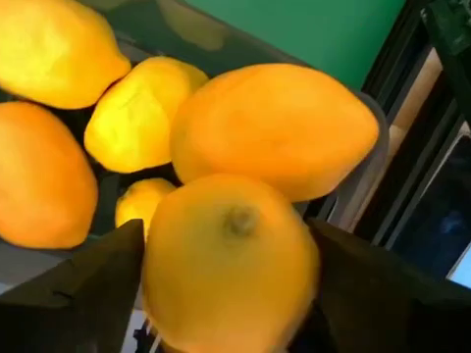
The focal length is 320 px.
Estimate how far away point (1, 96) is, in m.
0.170
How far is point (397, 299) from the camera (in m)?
0.066
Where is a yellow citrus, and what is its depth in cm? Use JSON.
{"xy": [229, 264], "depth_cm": 8.2}
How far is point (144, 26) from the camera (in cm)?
17.7
